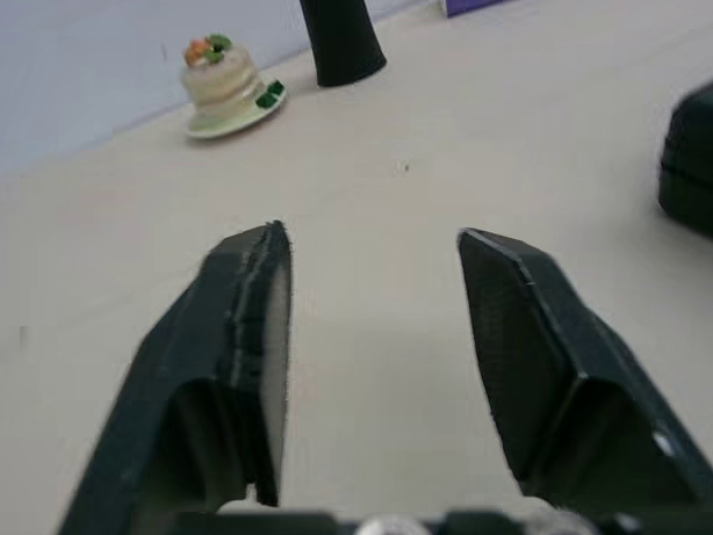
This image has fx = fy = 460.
How far does pixel x=595, y=327 lie from the point of view of this shot? (Unit: centimetres) Roughly is fine.
6 centimeters from the camera.
How far does pixel x=502, y=269 lie from the point of view of this shot? (Unit: centimetres) Roughly is fine.
7 centimeters from the camera.
How far does pixel x=233, y=498 lie from the point of view of this shot? (Unit: centimetres) Roughly is fine.
7 centimeters from the camera.
